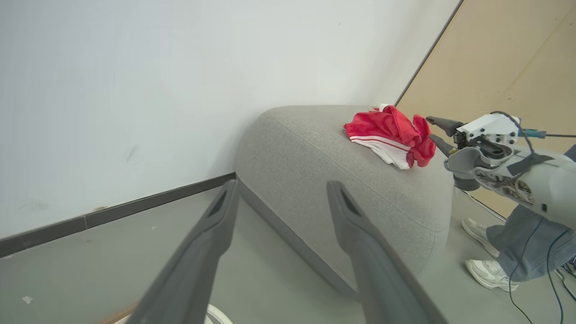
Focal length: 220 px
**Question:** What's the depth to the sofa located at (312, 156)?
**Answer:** 51.7 cm

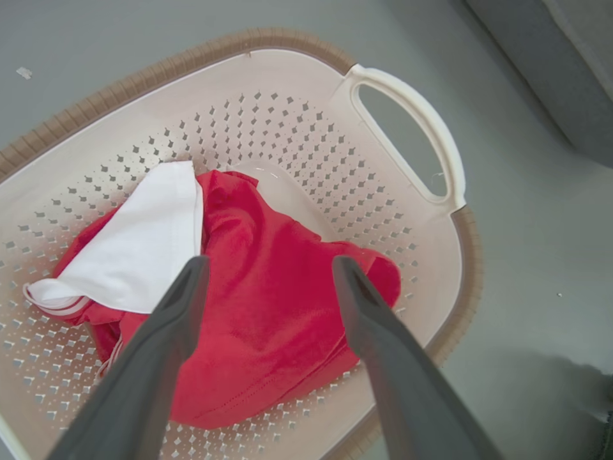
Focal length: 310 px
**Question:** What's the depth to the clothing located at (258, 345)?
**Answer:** 20.7 cm

